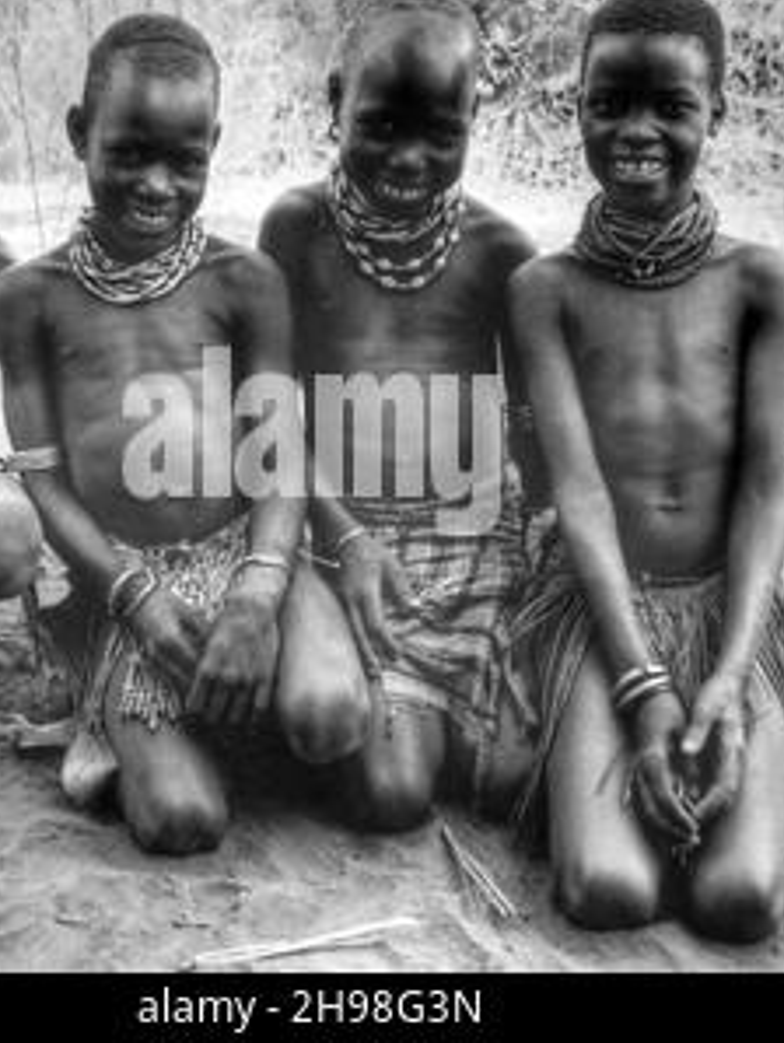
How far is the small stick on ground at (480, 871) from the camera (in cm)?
212.1
